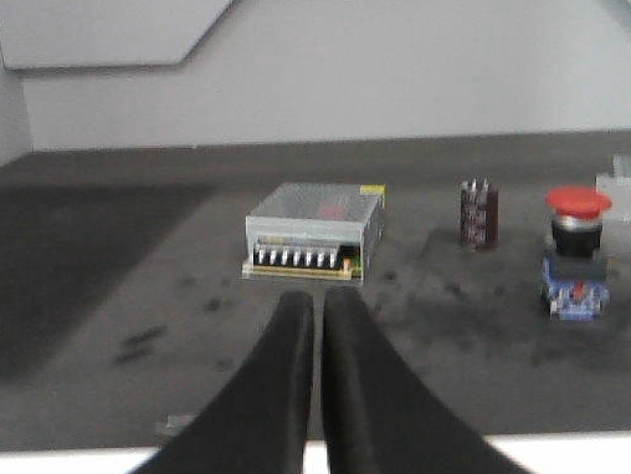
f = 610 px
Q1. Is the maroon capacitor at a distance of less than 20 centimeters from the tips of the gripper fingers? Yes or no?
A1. no

